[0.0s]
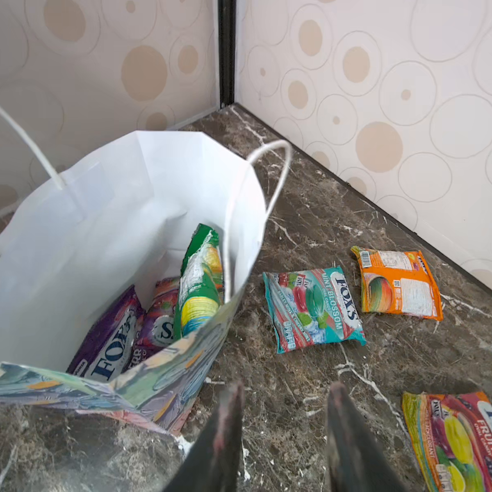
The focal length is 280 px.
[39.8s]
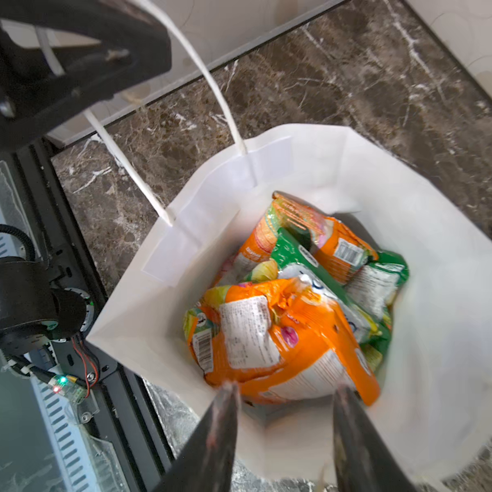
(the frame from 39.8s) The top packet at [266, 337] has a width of 10 centimeters.
